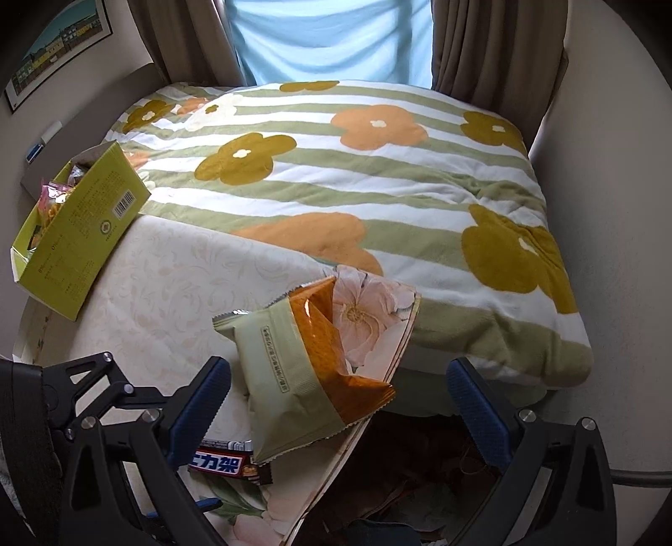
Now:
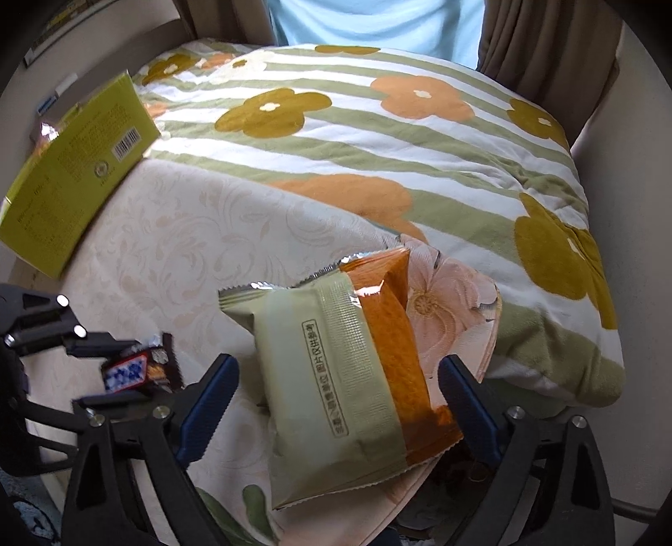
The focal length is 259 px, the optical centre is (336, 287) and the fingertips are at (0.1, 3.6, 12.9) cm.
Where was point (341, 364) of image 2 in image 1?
[283, 349]
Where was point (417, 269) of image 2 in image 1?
[348, 289]
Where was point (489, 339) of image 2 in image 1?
[403, 334]
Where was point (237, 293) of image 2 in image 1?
[224, 318]
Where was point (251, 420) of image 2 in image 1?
[241, 406]
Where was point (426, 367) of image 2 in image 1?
[358, 357]
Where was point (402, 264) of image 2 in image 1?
[326, 288]
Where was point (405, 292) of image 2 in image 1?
[329, 306]
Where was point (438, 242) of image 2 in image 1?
[388, 263]
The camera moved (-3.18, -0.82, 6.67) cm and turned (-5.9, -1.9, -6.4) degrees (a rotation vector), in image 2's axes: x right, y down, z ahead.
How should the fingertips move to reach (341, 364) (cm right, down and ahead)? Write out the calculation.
Same point in image 1: (283, 349)
Lens distortion: small
Corrected for the turn = (283, 349) rotated by (5.9, 1.9, 6.4) degrees = (288, 316)
Parallax in x = 288 − 341 = -53 px
Pixels from centre = 288 − 336 = -48 px
Depth = (focal length × move right − pixels from centre × move ahead) / parallax = (259 × (-3.18) − (-48) × 6.67) / (-53) = (-823.62 − (-320.16)) / (-53) = -503.46 / (-53) = 9.5 cm
Right of the camera = (x − centre x) × depth / focal length = (341 − 336) × 9.5 / 259 = 0.2 cm
Down from the camera = (y − centre y) × depth / focal length = (364 − 287) × 9.5 / 259 = 2.8 cm
From the fingertips = (right, down, depth) − fingertips = (0.2, 2.8, 9.5) − (0.1, 3.6, 12.9) = (0.1, -0.8, -3.4) cm
Between the fingers? maybe
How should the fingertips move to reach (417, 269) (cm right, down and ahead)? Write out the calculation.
Same point in image 1: (348, 289)
Lens distortion: small
Corrected for the turn = (348, 289) rotated by (5.9, 1.9, 6.4) degrees = (358, 264)
Parallax in x = 358 − 417 = -59 px
Pixels from centre = 358 − 336 = 22 px
Depth = (focal length × move right − pixels from centre × move ahead) / parallax = (259 × (-3.18) − 22 × 6.67) / (-59) = (-823.62 − 146.74) / (-59) = -970.36 / (-59) = 16.4 cm
Right of the camera ≈ 5.4 cm
Down from the camera ≈ -1.2 cm
From the fingertips = (right, down, depth) − fingertips = (5.4, -1.2, 16.4) − (0.1, 3.6, 12.9) = (5.3, -4.8, 3.5) cm
Between the fingers? no
